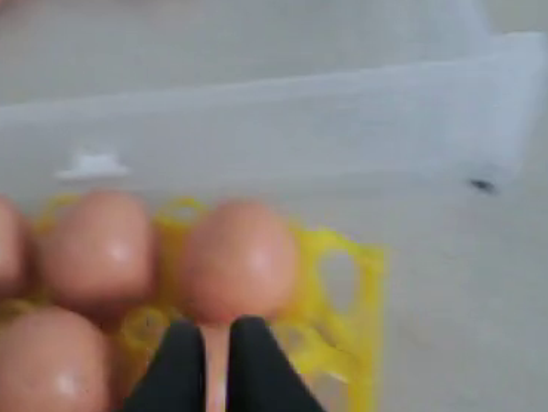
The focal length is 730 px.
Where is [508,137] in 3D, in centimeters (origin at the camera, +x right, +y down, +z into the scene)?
(10.3, -3.1, 33.3)

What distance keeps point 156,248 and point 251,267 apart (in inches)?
1.51

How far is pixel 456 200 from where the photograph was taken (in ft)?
1.087

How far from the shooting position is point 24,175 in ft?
1.028

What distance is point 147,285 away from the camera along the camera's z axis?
0.251 meters

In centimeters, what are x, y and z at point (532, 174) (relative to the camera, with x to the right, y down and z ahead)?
(11.5, -1.5, 33.8)

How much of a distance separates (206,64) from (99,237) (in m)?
0.181

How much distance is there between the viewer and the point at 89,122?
0.948ft

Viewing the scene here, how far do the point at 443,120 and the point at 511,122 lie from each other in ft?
0.096

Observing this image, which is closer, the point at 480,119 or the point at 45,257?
the point at 45,257

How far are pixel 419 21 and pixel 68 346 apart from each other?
0.898 ft

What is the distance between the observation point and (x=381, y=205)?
333 millimetres

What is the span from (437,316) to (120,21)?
0.838 ft

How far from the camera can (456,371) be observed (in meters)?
0.285

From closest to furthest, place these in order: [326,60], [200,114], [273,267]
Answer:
[273,267] < [200,114] < [326,60]

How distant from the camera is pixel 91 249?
24.0 centimetres

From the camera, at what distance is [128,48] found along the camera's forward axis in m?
0.412

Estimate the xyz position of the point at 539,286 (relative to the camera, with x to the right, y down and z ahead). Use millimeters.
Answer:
(105, 32, 304)

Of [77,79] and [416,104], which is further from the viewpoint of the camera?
[77,79]

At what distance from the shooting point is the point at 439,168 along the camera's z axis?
341mm

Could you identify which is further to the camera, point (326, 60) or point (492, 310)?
point (326, 60)

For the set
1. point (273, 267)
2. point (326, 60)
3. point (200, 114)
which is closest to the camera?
point (273, 267)

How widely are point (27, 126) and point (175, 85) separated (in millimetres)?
116
